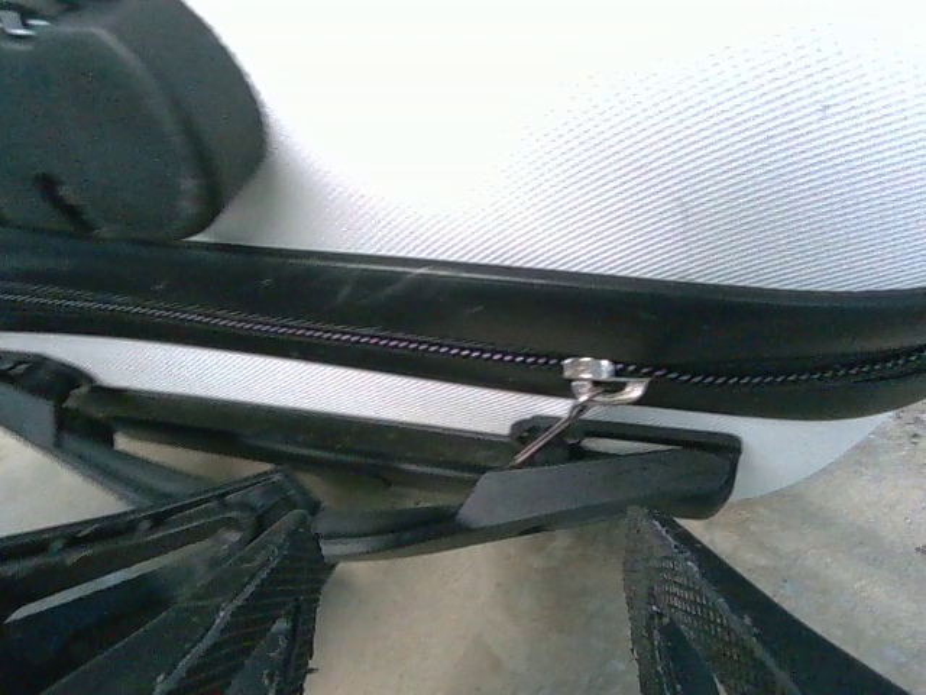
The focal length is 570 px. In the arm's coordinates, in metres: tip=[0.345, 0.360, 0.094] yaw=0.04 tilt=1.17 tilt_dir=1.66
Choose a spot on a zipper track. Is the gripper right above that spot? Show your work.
Zipper track: pixel (15, 293)
Where the gripper would land: (508, 646)
Gap right in the picture ≈ -0.106 m
Gap up in the picture ≈ 0.056 m
Picture right, in the arm's axes = (cos(yaw), sin(yaw)) = (cos(0.04), sin(0.04)) = (0.999, 0.040)
Picture up, in the arm's axes = (-sin(yaw), cos(yaw)) = (-0.040, 0.999)
Move = gap right · picture right + gap up · picture up = -0.106 · (0.999, 0.040) + 0.056 · (-0.040, 0.999) = (-0.108, 0.052) m
Target = tip + move = (0.345, 0.360) + (-0.108, 0.052) = (0.237, 0.412) m
Length of the move = √((-0.108)² + 0.052²) = 0.120 m
Lined up (within 0.02 m)? 0.120 ≥ 0.02, so no
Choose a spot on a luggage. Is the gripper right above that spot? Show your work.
Luggage: pixel (497, 199)
Where the gripper would land: (508, 646)
Gap right in the picture ≈ 0.009 m
Gap up in the picture ≈ 0.042 m
Picture right, in the arm's axes = (cos(yaw), sin(yaw)) = (cos(0.04), sin(0.04)) = (0.999, 0.040)
Picture up, in the arm's axes = (-sin(yaw), cos(yaw)) = (-0.040, 0.999)
Move = gap right · picture right + gap up · picture up = 0.009 · (0.999, 0.040) + 0.042 · (-0.040, 0.999) = (0.007, 0.042) m
Target = tip + move = (0.345, 0.360) + (0.007, 0.042) = (0.352, 0.402) m
Length of the move = √(0.007² + 0.042²) = 0.043 m
Lined up (within 0.02 m)? 0.043 ≥ 0.02, so no
